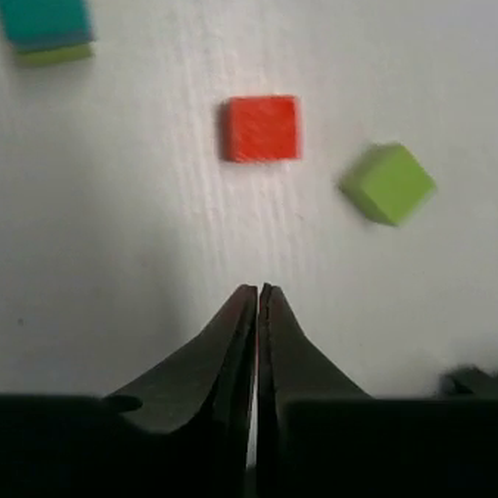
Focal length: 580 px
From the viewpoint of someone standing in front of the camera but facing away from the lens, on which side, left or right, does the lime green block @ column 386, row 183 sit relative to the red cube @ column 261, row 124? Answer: right
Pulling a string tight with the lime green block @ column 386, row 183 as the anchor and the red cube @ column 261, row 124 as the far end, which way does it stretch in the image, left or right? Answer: left
